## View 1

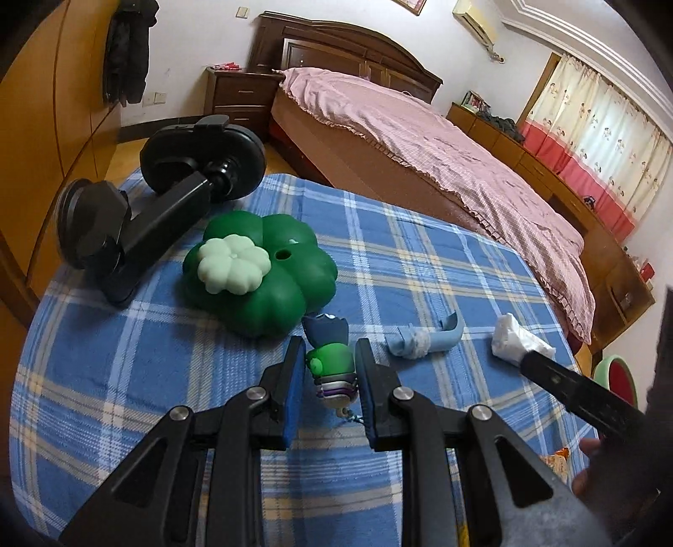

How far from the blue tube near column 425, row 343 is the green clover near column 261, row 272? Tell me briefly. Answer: Roughly 10.6 cm.
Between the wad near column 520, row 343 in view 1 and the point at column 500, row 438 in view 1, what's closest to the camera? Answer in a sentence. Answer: The point at column 500, row 438 in view 1 sits closer.
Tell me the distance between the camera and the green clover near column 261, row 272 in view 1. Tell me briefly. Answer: Depth: 12.5 cm.
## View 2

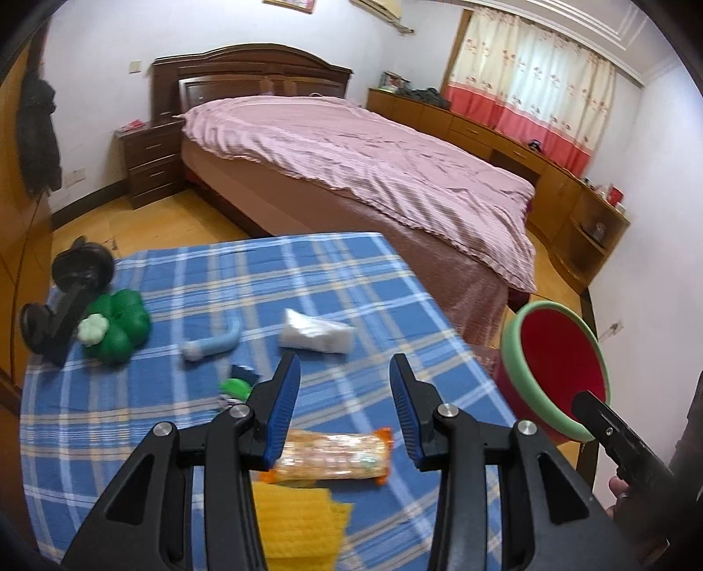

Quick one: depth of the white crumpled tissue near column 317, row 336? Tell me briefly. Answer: Roughly 25.3 cm from the viewpoint.
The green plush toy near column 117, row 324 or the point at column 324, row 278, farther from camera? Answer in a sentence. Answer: The point at column 324, row 278 is farther.
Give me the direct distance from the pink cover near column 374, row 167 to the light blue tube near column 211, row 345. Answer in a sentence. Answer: It comes to 82.1 cm.
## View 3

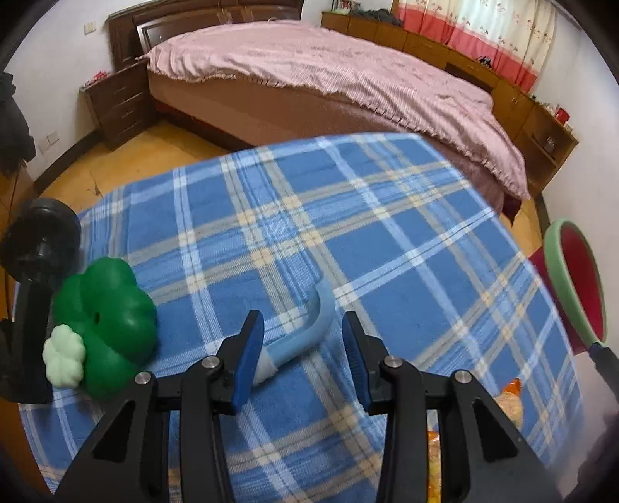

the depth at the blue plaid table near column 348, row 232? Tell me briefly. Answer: 17.6 cm or so.
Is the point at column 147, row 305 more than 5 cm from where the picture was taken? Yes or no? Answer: Yes
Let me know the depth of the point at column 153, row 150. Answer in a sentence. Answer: I'd estimate 106.4 cm.
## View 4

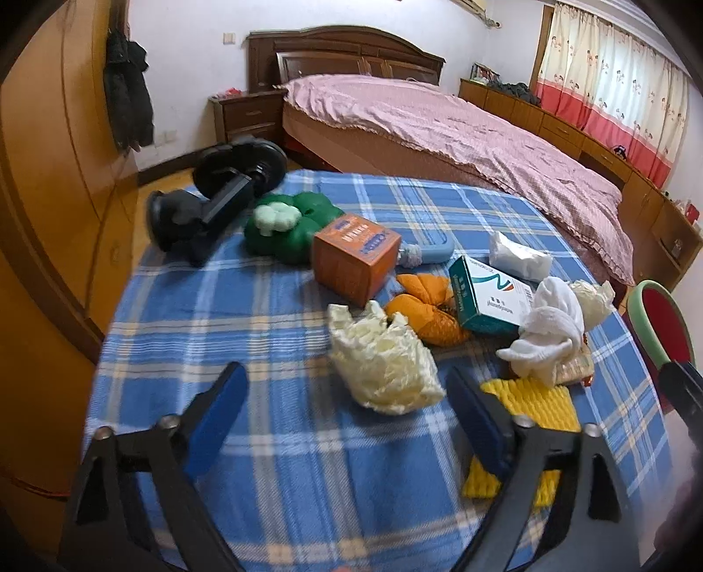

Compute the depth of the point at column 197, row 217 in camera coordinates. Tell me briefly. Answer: 18.7 cm from the camera.
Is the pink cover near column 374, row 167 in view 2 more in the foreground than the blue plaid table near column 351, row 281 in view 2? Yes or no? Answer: No
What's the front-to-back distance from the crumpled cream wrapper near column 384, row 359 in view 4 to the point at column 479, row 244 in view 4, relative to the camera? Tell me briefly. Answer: Approximately 14.3 cm.
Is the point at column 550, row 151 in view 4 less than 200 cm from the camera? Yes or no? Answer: Yes
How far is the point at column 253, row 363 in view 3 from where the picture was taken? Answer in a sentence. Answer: That's 9.1 cm.
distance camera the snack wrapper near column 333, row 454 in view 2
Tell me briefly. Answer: Maybe 17.8 cm.
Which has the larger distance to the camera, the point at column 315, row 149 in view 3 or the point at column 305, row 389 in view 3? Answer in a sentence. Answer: The point at column 315, row 149 in view 3 lies farther out.
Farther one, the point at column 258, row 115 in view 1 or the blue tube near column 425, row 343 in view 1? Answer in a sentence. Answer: The point at column 258, row 115 in view 1 is the farther one.
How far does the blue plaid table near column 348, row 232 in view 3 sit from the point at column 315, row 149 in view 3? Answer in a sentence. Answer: My estimate is 10.9 cm.
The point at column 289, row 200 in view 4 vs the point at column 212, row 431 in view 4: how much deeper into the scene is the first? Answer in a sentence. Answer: That's about 17.4 cm.
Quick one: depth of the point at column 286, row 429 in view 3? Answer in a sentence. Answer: It's roughly 10.3 cm from the lens.
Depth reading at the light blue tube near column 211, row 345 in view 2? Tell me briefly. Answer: About 22.8 cm.
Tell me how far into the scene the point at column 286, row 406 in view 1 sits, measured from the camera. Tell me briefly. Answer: Roughly 7.0 cm.
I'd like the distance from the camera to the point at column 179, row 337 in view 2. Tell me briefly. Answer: 24.0 cm.
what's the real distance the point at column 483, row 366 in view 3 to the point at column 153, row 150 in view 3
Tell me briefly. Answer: Just about 154.2 cm.
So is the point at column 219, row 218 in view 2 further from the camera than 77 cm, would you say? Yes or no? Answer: Yes
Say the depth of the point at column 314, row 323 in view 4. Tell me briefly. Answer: About 18.8 cm from the camera.
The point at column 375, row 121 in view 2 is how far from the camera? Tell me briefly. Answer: Maybe 189.2 cm.
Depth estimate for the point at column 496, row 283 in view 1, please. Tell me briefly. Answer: 26.2 cm, roughly.
